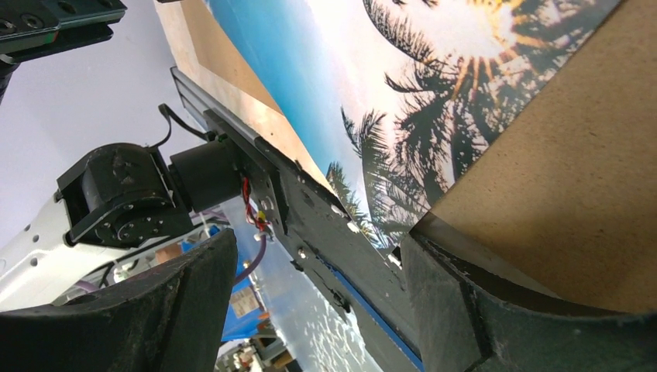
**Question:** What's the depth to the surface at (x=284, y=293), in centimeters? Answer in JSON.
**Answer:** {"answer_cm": 45.8}

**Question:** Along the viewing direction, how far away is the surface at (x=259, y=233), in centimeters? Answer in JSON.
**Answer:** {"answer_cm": 40.6}

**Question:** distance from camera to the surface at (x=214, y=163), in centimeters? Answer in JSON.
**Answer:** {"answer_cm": 32.1}

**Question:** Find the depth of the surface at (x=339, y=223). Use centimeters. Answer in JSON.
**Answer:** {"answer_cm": 20.7}

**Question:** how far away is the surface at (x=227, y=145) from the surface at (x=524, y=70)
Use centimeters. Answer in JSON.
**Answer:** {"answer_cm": 29.1}

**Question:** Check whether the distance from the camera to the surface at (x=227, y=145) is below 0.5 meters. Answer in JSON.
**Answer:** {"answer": true}

